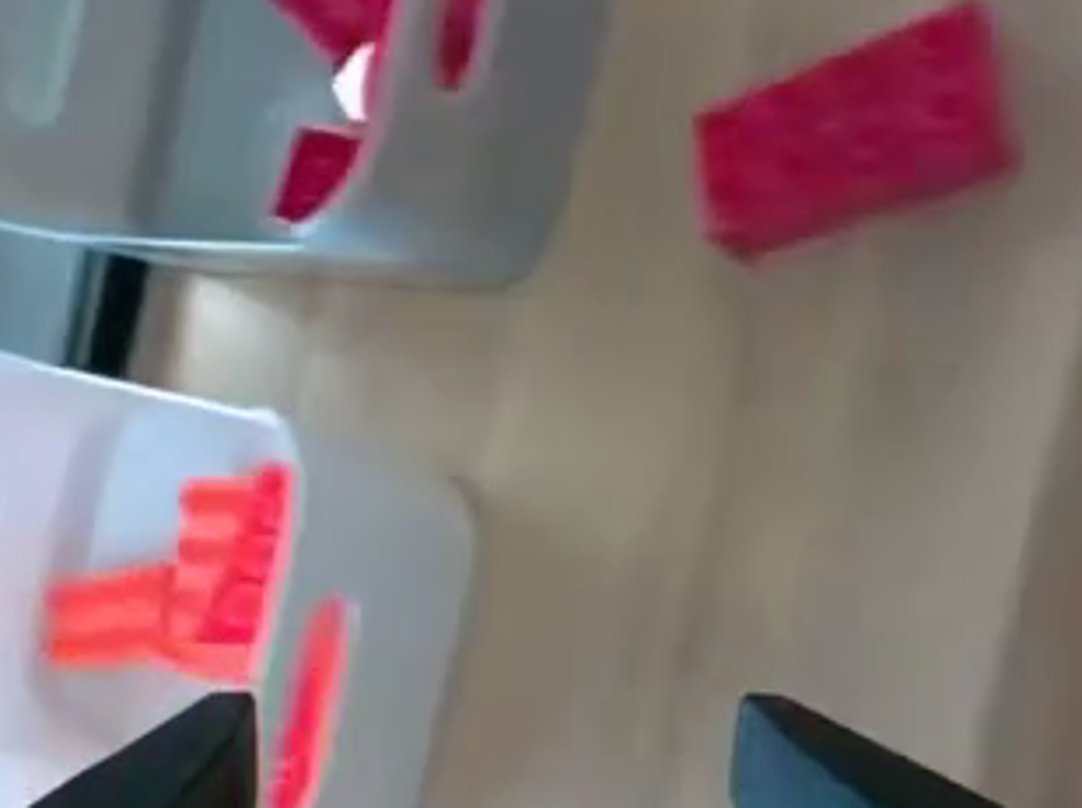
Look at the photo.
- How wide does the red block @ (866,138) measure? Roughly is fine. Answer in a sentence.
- Edge to edge, the red block @ (866,138) spans 3 centimeters.
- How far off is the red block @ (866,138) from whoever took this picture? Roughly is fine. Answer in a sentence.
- Measured from the camera, the red block @ (866,138) is 24 centimeters away.
